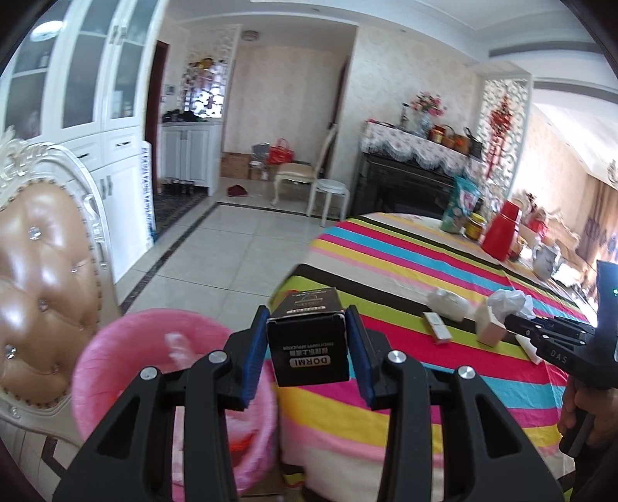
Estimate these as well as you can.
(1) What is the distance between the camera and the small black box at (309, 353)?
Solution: That's 0.10 meters.
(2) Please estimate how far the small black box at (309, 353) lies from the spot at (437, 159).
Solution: Roughly 2.77 meters.
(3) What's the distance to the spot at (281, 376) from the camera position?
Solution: 0.11 meters from the camera.
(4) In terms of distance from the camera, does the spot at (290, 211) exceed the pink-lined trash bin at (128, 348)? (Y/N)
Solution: Y
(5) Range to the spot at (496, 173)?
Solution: I'd estimate 1.96 meters.
